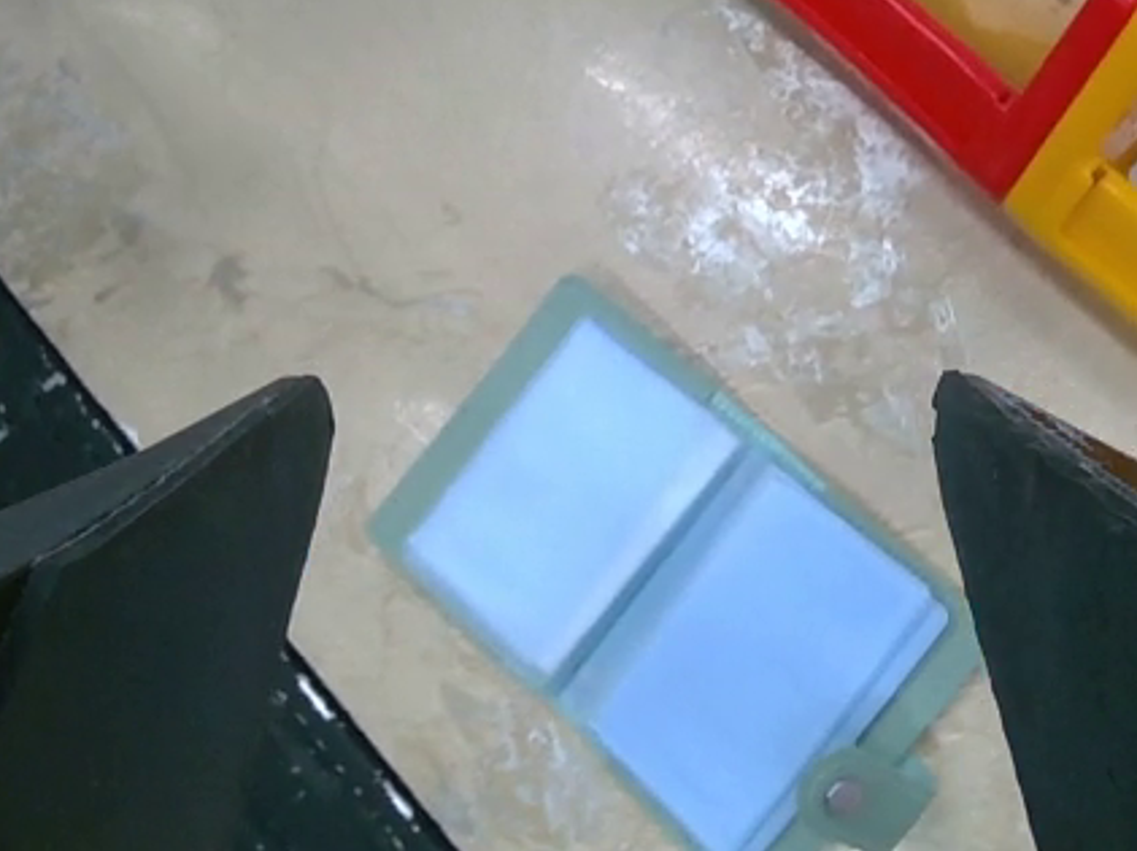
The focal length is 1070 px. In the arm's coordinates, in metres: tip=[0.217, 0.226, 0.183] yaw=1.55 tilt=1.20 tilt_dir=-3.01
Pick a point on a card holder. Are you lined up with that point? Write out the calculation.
Card holder: at (754, 655)
Where the gripper would land if it went straight down: (836, 497)
Offset right in the image: about -0.023 m
Offset up in the image: about -0.042 m
Image right, in the arm's axes = (cos(yaw), sin(yaw)) = (cos(1.55), sin(1.55)) = (0.021, 1.000)
Image up, in the arm's axes = (-sin(yaw), cos(yaw)) = (-1.000, 0.021)
Move = offset right * image right + offset up * image up = -0.023 * (0.021, 1.000) + (-0.042) * (-1.000, 0.021) = (0.042, -0.024) m
Target = tip + move = (0.217, 0.226) + (0.042, -0.024) = (0.259, 0.202) m
Length of the move = sqrt(0.042^2 + (-0.024)^2) = 0.048 m
Lined up (within 0.02 m)? 0.048 >= 0.02, so no
